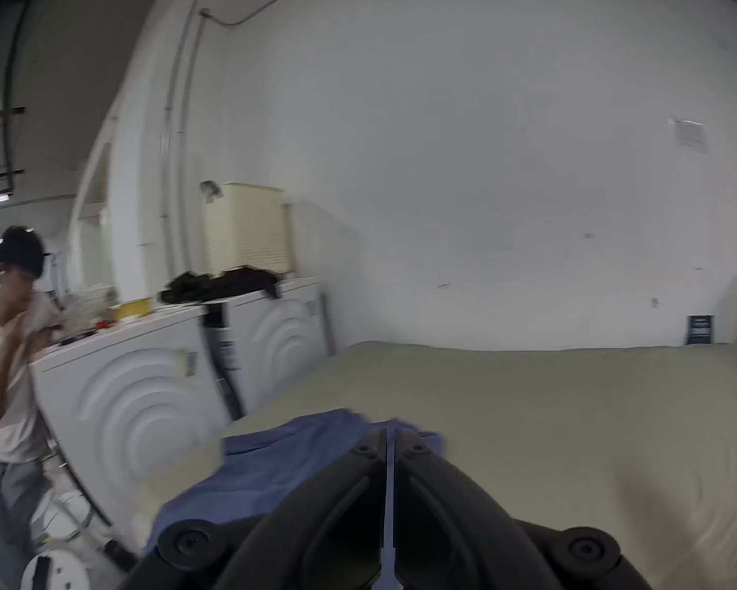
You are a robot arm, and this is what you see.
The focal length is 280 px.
Question: Checking: how far is the spot at (x=306, y=495) from my camera right now in centimeters?
Answer: 6.2

Question: Are the camera and the spot at (x=575, y=467) separated by more than 20 cm? True or false?
Answer: true

Question: For this image, determine the depth of the spot at (x=511, y=286). Use centimeters.
Answer: 106.3

Question: how about the spot at (x=205, y=508), is it farther than 30 cm from the camera
True or false?
Answer: true

Question: How far away does the spot at (x=436, y=318) sit from the point where this was shot in centimeters?
Answer: 123.9

